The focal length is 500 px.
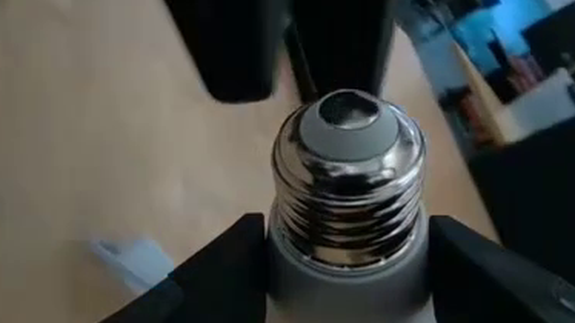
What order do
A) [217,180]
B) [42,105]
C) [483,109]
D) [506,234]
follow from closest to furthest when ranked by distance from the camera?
[42,105]
[217,180]
[506,234]
[483,109]

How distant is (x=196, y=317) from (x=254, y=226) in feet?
0.12

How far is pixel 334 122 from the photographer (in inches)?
3.45

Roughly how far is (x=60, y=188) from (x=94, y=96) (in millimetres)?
79

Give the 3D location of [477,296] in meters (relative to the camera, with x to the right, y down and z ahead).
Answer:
(0.030, 0.021, 0.079)

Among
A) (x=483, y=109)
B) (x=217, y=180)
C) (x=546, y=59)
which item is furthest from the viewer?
(x=546, y=59)

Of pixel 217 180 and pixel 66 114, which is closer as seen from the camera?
pixel 66 114

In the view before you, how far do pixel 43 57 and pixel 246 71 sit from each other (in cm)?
27.1

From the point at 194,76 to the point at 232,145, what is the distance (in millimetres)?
70

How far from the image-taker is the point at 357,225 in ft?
0.28

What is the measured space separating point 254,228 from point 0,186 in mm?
207

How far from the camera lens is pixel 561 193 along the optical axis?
1318 millimetres

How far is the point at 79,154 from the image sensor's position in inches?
11.90

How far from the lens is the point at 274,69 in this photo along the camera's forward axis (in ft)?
0.29

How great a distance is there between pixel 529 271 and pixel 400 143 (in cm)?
2.9

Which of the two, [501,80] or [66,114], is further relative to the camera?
[501,80]

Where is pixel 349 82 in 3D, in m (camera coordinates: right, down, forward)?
(0.017, -0.022, 0.137)

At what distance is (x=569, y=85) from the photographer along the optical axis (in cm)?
196.8

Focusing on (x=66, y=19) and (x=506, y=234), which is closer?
(x=66, y=19)

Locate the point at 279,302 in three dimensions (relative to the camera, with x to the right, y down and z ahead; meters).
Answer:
(-0.002, 0.027, 0.099)

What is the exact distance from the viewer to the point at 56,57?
1.057 ft

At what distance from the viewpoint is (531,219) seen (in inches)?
53.00

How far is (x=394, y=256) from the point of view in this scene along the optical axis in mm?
91
